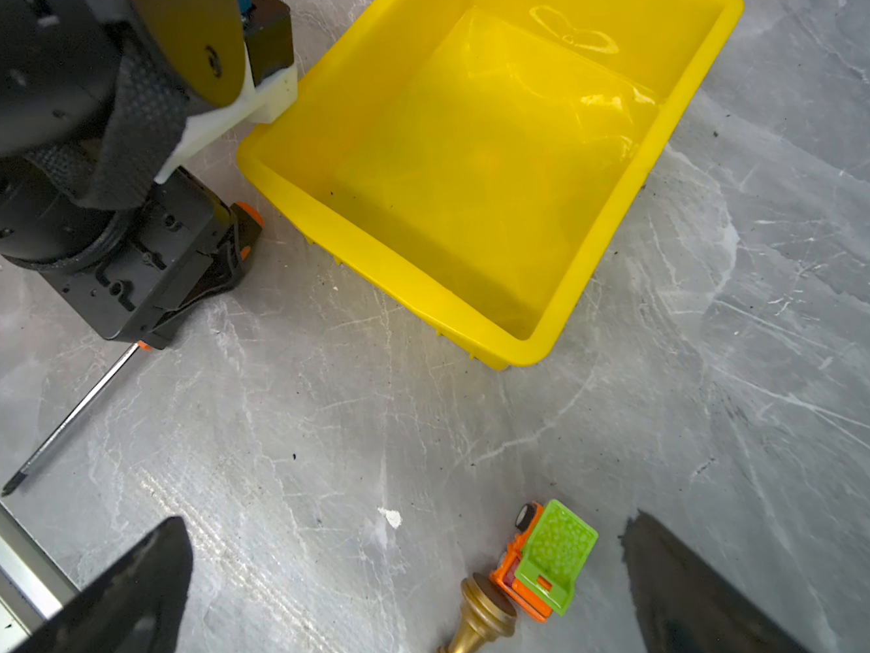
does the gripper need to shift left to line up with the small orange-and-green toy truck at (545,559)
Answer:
nope
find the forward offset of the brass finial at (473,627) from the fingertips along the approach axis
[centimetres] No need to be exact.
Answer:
6 cm
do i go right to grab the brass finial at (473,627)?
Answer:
yep
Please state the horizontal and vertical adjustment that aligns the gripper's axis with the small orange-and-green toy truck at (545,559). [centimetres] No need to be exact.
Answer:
right 6 cm; down 12 cm
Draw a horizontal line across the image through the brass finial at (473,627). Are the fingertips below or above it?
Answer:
above
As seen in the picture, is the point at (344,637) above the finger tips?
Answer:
nope
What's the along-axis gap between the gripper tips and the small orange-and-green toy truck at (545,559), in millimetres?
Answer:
76 mm
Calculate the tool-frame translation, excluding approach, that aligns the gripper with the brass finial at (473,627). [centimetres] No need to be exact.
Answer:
right 3 cm; down 15 cm
